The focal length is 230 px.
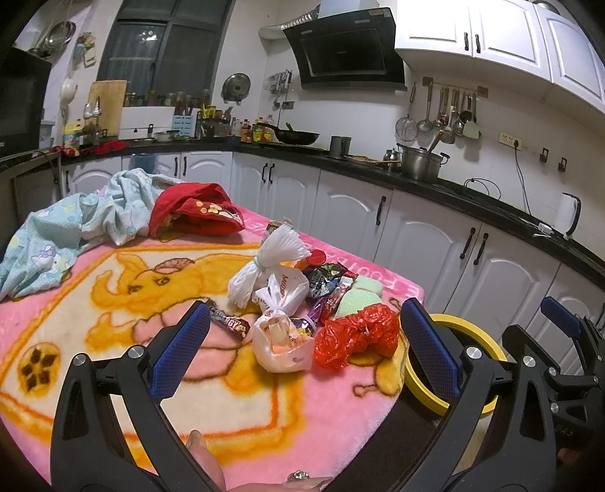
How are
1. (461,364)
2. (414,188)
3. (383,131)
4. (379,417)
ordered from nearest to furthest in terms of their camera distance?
(461,364) → (379,417) → (414,188) → (383,131)

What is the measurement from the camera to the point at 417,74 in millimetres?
1087

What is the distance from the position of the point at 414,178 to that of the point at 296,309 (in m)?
1.050

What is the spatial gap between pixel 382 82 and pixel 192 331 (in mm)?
1633

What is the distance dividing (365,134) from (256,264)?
1456 millimetres

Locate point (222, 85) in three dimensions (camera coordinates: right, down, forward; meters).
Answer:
(-0.758, -1.470, 1.758)

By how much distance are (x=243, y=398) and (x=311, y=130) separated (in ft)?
6.234

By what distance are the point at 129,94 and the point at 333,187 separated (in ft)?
6.052

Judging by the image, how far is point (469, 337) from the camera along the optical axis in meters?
0.402

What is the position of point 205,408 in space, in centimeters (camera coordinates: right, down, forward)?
(-9.6, 16.6, 17.2)

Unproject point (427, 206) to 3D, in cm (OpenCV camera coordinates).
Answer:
(48.3, -13.1, 80.4)

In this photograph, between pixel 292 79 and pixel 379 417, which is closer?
pixel 379 417

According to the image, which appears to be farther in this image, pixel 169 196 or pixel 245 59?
pixel 245 59

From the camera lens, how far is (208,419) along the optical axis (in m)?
0.161

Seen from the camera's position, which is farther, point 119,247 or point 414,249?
point 414,249

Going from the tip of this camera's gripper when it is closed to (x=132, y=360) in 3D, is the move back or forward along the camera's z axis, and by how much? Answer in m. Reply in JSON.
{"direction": "back", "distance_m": 0.074}

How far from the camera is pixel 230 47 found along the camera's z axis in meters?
1.607

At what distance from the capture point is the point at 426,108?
1124mm

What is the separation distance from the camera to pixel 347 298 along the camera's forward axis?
343mm

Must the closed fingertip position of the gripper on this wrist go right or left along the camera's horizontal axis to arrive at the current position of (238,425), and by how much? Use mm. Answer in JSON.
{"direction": "left", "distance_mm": 60}

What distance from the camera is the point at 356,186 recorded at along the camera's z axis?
1.005 metres

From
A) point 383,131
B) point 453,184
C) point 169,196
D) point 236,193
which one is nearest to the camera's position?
point 169,196

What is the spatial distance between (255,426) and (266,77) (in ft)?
8.559

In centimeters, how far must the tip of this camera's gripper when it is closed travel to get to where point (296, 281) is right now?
21.1

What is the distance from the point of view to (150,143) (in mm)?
1230

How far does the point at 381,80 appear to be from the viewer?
118.5 cm

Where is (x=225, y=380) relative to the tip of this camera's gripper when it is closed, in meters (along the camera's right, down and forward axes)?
(-0.083, 0.117, 0.080)
